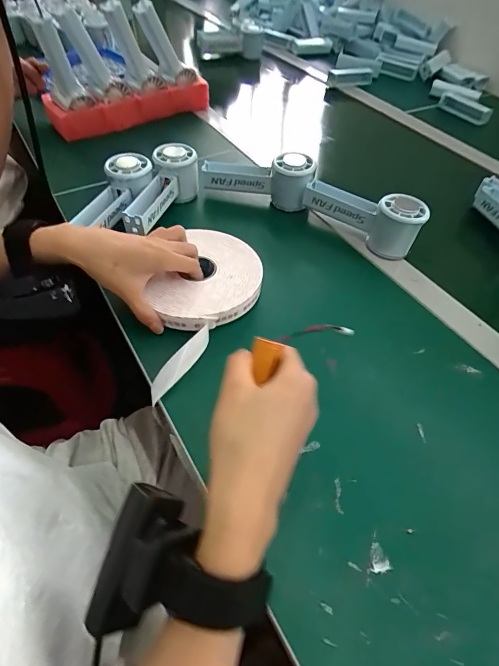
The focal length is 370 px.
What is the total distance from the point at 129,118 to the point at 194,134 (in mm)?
112

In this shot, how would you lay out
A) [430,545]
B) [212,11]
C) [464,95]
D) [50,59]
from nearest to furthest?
[430,545] → [50,59] → [464,95] → [212,11]

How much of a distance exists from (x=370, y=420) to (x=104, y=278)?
27.2 cm

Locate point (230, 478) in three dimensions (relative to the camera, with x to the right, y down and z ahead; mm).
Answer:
(-10, 77, 196)

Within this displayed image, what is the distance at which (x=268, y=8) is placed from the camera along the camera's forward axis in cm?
103.1

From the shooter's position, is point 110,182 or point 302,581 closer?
point 302,581

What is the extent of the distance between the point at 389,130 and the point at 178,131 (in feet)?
1.390

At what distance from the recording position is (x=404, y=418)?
336 millimetres

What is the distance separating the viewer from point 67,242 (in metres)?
0.328

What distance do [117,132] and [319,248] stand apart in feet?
1.395

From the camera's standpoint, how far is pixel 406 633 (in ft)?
0.771

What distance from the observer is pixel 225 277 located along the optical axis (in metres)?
0.398

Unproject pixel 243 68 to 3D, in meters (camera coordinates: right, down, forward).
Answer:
(-0.016, -0.662, 0.932)

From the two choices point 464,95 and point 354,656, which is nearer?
point 354,656

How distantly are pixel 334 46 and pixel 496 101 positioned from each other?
420 mm

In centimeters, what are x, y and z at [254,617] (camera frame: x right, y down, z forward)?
(0.2, 14.0, 18.2)

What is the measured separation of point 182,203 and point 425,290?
338 mm

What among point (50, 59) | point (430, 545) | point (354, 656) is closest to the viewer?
point (354, 656)

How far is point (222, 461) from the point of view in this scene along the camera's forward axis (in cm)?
20.1

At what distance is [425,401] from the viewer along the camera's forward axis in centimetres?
34.7

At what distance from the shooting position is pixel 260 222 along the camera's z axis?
506 millimetres

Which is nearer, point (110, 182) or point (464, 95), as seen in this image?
point (110, 182)

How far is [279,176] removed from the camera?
48.8 centimetres
